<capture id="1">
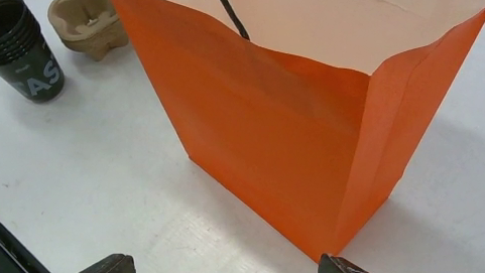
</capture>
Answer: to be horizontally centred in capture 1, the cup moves right.
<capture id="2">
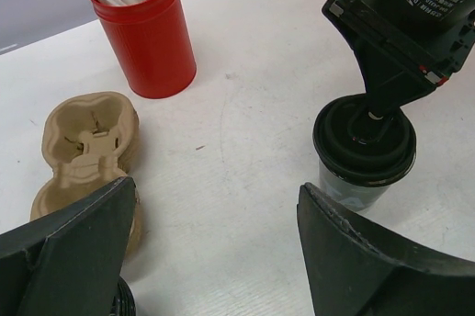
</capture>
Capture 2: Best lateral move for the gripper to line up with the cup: left.
